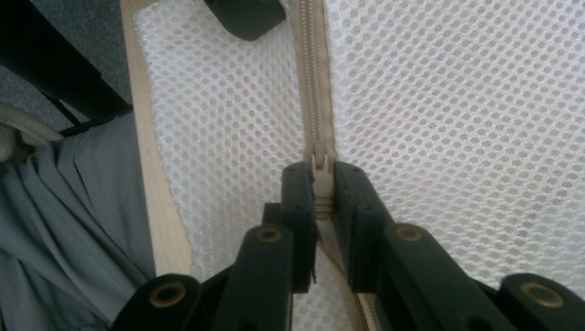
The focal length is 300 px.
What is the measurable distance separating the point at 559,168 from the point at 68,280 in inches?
10.50

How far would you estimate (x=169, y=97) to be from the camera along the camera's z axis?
0.136 m

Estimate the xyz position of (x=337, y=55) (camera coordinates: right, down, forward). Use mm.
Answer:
(16, -38, 104)

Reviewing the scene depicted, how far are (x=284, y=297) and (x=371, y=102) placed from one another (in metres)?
0.097

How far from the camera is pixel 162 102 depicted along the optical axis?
137mm

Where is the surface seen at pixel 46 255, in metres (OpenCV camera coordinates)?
(-0.157, 0.058, 0.190)

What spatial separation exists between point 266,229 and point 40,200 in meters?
0.219

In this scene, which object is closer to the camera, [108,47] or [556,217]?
[556,217]

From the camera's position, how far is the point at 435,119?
0.412ft

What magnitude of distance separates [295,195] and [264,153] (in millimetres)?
52

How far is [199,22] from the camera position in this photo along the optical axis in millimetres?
134

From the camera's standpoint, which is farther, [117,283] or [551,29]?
[117,283]

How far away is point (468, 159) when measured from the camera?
0.397 feet

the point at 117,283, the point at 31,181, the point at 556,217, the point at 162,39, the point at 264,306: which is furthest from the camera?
the point at 31,181

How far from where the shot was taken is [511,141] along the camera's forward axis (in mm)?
120

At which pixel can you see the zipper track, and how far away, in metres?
(313, 83), 0.103 metres

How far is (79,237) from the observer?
0.646 feet

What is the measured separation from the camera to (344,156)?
108mm
